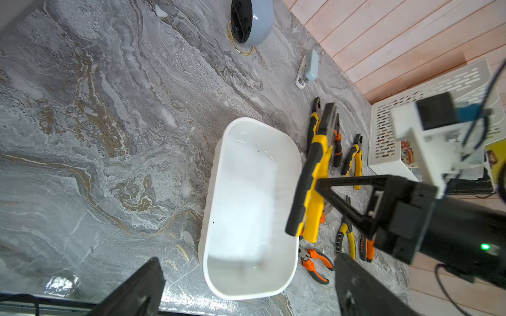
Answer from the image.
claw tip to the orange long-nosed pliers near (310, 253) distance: 12.9 in
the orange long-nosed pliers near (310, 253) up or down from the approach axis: down
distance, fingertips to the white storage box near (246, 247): 9.3 in
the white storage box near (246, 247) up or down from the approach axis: down
